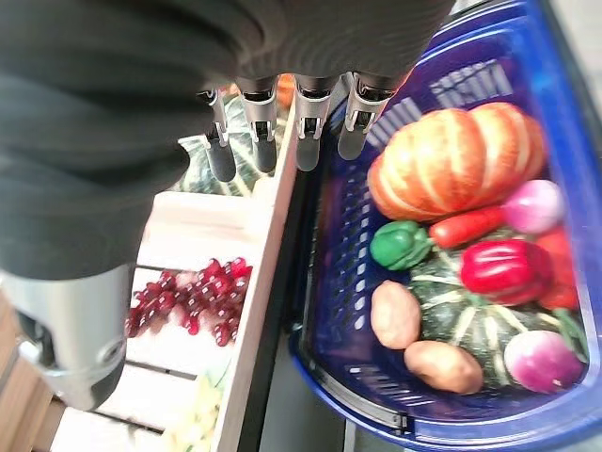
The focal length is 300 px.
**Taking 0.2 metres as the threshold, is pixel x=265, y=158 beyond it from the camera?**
no

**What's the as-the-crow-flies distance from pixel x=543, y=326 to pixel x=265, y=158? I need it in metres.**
The distance is about 0.385 metres.

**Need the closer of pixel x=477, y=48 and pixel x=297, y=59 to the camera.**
pixel x=297, y=59

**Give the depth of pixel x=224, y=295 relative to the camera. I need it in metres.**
I'd say 0.400 metres.

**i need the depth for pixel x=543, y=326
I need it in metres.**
It's 0.347 metres away.

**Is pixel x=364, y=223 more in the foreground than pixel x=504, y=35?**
no

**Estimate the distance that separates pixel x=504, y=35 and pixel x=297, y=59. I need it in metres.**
Somewhere around 0.401 metres.

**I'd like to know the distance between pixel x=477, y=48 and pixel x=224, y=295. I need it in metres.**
It's about 0.448 metres.

